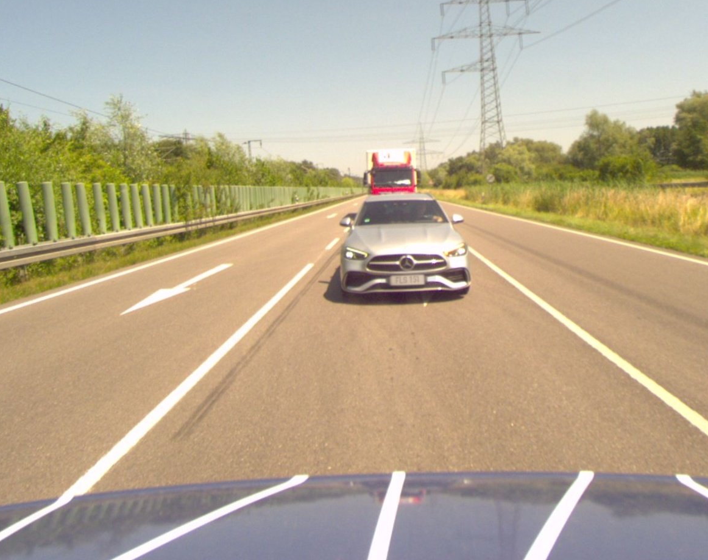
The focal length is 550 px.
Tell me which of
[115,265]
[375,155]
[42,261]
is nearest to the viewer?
[42,261]

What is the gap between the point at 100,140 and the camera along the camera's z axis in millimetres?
21883

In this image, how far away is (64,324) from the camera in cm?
811

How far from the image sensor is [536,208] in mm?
29410

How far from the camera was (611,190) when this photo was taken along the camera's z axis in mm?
22999

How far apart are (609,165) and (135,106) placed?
3267cm

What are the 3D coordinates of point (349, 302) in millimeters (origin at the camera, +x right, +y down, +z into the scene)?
(-25, 264, 7514)

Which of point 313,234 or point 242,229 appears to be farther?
point 242,229

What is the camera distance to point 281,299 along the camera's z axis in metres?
8.87

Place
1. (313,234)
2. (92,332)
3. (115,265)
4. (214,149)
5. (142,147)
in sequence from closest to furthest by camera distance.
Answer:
1. (92,332)
2. (115,265)
3. (313,234)
4. (142,147)
5. (214,149)

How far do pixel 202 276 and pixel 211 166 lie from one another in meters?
22.8

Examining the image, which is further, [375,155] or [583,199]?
[375,155]

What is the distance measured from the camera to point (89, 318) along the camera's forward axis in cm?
842

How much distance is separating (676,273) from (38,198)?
12361mm

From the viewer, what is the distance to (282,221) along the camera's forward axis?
31001mm

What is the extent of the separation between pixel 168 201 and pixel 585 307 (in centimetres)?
1386

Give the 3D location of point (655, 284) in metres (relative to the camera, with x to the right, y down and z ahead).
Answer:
(4.86, 0.07, 8.62)

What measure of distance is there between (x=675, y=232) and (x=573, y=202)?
9322 millimetres

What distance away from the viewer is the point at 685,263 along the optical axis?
34.1ft

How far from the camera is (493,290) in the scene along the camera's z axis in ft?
28.7

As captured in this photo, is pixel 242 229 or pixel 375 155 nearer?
pixel 242 229

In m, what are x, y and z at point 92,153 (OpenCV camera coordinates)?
(-8.83, -4.41, 19.37)

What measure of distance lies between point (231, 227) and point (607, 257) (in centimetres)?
1629
